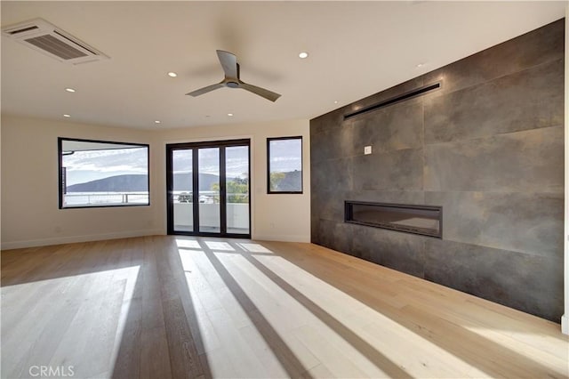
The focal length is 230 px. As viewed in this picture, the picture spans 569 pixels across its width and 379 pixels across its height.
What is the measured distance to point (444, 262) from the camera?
2754mm

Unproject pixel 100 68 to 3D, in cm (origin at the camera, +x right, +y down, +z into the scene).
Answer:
(-208, -137, 266)

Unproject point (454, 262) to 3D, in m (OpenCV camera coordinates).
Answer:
(1.94, 0.83, 2.66)

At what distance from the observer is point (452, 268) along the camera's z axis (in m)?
2.69

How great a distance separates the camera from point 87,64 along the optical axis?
8.38 ft

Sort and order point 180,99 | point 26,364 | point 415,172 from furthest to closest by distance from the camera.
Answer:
point 180,99 > point 415,172 > point 26,364

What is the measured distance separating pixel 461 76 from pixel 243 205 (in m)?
4.40

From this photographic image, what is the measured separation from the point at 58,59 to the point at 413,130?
4121 mm

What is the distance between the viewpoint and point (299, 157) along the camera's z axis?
5016mm

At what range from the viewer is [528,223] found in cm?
213

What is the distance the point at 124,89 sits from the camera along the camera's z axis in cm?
323

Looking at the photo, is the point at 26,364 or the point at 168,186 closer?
the point at 26,364

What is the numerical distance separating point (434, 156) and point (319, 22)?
202 centimetres

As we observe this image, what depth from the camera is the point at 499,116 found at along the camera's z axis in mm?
2314

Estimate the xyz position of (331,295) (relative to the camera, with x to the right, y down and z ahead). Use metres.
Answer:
(0.50, 1.14, 2.52)

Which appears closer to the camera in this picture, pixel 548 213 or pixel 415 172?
pixel 548 213

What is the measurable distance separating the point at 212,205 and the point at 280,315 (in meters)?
3.91

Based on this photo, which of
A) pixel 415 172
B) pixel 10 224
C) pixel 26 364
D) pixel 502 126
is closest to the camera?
pixel 26 364

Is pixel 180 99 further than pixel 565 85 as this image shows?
Yes

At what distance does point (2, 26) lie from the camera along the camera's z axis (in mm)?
1936

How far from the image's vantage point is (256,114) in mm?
4559

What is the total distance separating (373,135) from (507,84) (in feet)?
5.04

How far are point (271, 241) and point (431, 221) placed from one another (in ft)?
10.0
